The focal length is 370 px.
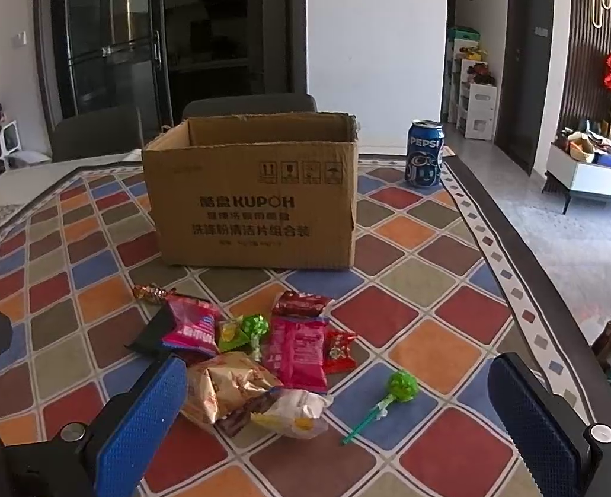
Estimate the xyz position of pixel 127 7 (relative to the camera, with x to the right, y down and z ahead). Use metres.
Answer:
(-0.946, -1.215, 1.407)

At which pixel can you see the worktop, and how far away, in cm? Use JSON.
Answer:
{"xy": [451, 341], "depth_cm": 31.3}

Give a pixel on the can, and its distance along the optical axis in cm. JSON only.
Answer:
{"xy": [424, 150], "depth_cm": 56.5}

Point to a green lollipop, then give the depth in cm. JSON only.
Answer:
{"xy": [392, 395], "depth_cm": 25.7}

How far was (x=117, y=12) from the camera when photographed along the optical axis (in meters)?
1.422

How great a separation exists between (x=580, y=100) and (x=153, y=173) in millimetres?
2745

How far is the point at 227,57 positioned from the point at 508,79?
9.089 feet

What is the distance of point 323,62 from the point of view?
1.409 m

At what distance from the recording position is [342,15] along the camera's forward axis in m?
1.289

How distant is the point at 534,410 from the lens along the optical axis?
0.070m

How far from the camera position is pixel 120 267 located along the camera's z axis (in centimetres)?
44.3

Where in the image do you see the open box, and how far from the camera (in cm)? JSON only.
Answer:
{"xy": [252, 192], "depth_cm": 36.6}

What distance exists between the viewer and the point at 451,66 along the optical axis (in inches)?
138.22

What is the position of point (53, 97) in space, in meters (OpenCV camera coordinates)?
(-1.480, -0.853, 1.612)

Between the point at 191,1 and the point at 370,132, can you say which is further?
the point at 191,1

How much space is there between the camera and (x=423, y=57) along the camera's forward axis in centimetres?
135.2

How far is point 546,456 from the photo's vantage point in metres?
0.061

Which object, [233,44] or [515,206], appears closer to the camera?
[515,206]

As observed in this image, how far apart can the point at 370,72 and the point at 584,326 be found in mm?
1443

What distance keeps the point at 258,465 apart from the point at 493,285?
311 millimetres

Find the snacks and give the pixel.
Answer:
[262,364]

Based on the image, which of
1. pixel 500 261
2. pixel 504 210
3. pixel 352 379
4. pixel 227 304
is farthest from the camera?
pixel 504 210
